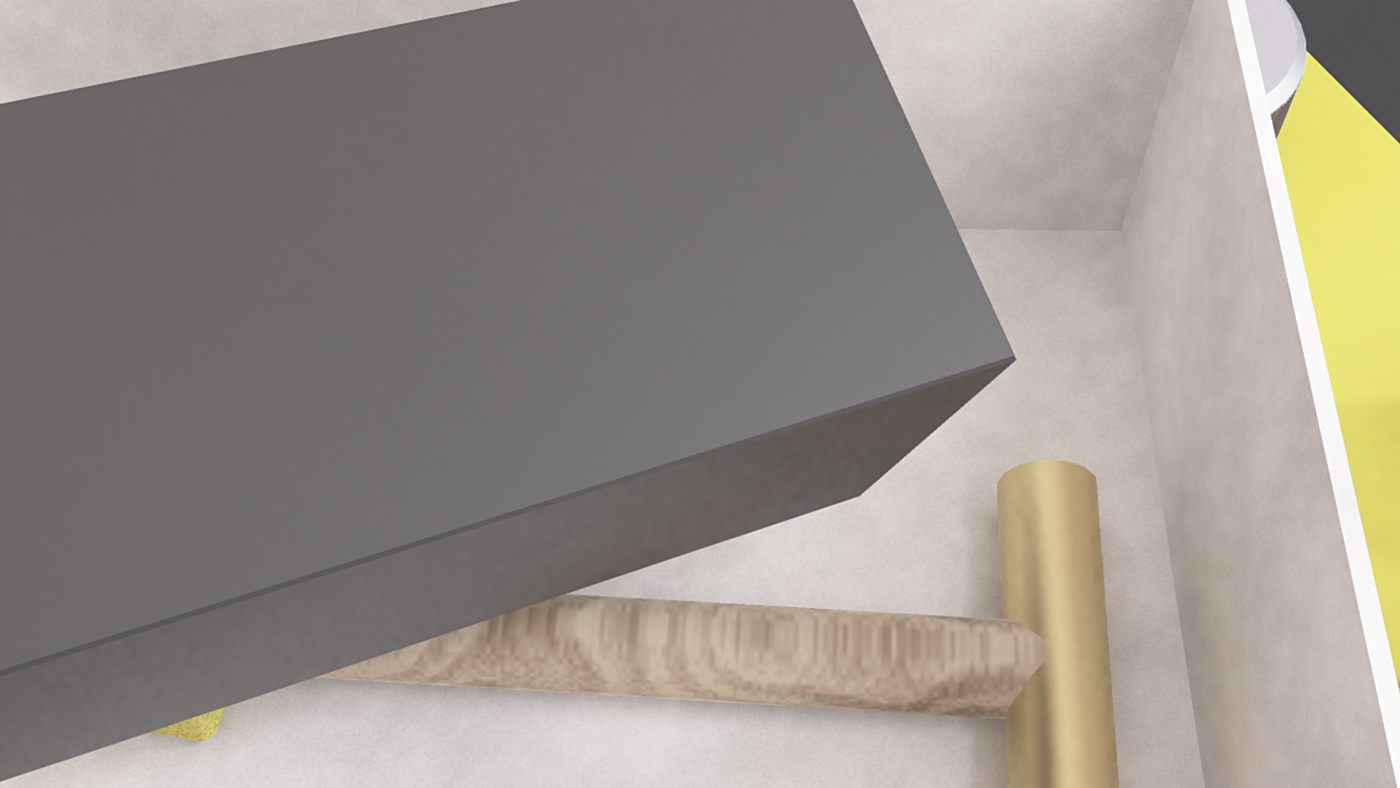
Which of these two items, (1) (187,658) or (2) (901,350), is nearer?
(1) (187,658)

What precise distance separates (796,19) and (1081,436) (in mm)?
187

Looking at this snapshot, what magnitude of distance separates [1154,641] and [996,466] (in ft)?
0.215

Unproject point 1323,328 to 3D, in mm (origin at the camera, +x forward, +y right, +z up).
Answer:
(517, 187, 20)

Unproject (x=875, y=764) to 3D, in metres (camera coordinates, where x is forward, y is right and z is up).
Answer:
(0.437, 0.044, -0.094)

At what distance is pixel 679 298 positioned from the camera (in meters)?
0.324

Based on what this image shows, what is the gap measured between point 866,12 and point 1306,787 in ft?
0.739

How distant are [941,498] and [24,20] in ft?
0.929

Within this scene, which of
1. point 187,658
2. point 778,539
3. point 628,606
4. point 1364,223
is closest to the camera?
point 187,658

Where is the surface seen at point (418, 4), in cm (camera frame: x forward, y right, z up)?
(46.1, -7.5, 10.4)

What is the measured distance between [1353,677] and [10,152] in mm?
267

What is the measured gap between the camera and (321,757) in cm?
43.8

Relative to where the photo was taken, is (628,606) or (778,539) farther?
(778,539)

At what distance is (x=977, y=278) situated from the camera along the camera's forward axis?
13.49 inches

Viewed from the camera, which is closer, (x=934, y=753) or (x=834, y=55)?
(x=834, y=55)

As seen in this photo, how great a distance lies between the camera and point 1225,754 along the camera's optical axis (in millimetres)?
416

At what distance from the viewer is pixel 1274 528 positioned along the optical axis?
38.2 centimetres

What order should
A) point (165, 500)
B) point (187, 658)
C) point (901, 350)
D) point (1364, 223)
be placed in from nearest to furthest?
point (165, 500) → point (187, 658) → point (901, 350) → point (1364, 223)

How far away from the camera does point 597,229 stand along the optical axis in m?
0.325

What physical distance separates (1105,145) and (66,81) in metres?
0.298

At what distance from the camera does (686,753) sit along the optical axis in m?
0.439

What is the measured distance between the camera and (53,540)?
28.0cm

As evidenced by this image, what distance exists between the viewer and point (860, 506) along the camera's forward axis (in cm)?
47.9
